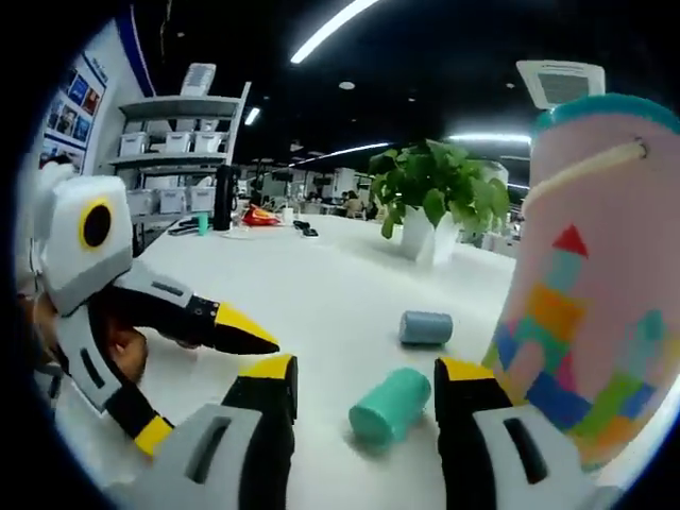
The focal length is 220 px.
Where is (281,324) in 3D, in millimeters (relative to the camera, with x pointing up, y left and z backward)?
(-63, 75, -201)

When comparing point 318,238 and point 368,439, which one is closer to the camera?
point 368,439

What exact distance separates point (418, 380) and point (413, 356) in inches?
2.76

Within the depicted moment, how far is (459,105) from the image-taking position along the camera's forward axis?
2560mm

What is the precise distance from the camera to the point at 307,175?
18.727 ft

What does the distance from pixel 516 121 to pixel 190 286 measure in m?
4.088

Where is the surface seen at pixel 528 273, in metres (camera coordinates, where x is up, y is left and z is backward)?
(-0.009, -0.104, -0.107)

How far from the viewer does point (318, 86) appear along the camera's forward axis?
103.98 inches

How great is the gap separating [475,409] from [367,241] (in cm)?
64.7

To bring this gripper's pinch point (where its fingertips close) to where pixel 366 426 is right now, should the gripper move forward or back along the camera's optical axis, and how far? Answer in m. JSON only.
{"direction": "back", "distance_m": 0.040}

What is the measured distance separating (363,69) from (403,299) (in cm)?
315.3

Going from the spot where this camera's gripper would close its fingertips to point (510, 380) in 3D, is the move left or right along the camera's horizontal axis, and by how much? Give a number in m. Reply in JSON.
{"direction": "right", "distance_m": 0.081}

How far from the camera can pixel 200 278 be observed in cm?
26.6

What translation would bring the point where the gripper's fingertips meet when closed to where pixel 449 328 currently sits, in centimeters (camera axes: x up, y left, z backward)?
(-0.7, -7.1, -5.4)

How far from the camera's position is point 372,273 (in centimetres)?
39.3

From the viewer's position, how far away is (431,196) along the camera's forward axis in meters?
0.408

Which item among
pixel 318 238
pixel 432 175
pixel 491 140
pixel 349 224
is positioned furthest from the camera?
pixel 491 140

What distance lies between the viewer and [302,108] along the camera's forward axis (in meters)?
3.418

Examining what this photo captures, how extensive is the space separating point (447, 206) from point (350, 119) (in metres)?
4.382

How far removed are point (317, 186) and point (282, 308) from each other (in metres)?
6.028

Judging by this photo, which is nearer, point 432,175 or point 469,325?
point 469,325

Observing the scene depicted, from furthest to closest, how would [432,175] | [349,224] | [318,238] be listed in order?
[349,224], [318,238], [432,175]

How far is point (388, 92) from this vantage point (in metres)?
2.677

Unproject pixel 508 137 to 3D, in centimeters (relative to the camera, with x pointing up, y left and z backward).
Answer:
(222.8, -274.3, -293.4)

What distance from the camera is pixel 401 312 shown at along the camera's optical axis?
10.01 inches

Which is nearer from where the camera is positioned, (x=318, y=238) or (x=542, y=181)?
(x=542, y=181)

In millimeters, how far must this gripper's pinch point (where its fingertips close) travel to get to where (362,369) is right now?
40
